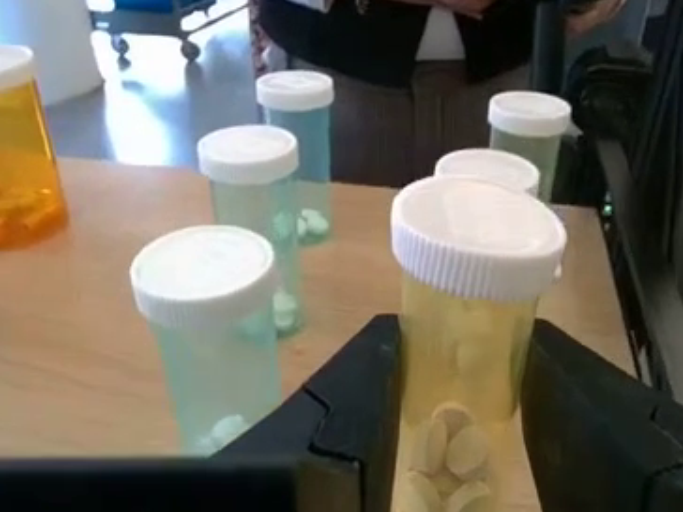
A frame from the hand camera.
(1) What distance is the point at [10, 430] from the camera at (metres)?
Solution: 0.181m
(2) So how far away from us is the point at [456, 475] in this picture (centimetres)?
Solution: 10.2cm
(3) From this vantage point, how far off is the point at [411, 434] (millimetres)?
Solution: 102mm
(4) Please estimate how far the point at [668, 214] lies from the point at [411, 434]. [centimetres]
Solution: 13.2cm
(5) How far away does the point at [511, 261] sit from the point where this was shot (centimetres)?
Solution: 8.2cm
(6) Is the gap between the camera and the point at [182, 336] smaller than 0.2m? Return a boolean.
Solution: true
